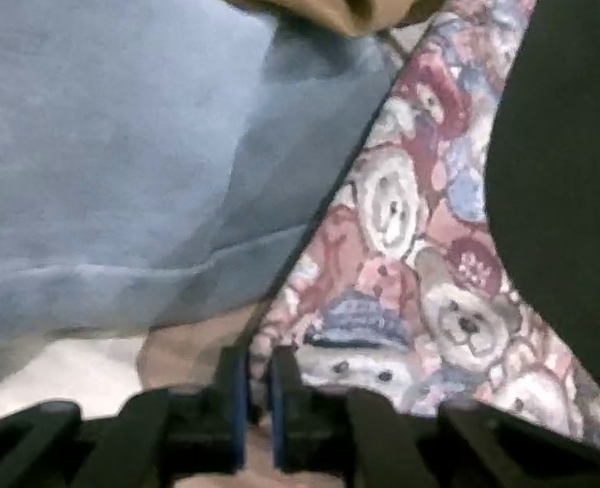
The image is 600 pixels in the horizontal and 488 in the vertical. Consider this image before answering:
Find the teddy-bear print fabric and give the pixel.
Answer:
(416, 267)

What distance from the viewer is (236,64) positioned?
20.1 centimetres

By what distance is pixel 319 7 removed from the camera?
0.685 feet

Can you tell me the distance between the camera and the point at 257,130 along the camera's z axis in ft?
0.751

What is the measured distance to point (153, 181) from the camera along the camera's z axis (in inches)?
7.45

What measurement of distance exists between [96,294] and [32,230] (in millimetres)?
38

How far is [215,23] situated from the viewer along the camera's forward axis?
18.6 cm

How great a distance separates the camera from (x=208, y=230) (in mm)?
220

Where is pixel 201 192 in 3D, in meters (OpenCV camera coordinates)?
(-0.036, -0.018, 0.210)

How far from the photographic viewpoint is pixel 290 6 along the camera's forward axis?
0.678ft

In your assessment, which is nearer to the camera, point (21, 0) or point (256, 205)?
point (21, 0)

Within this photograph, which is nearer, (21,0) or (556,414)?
(21,0)

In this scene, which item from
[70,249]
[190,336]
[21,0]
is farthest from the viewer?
[190,336]

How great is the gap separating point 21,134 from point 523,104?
23.0 cm

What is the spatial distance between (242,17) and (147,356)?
0.132 m

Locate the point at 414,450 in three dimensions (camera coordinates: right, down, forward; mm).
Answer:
(17, 30, 81)

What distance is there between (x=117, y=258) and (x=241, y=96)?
0.074 metres

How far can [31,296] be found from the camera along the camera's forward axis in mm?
174
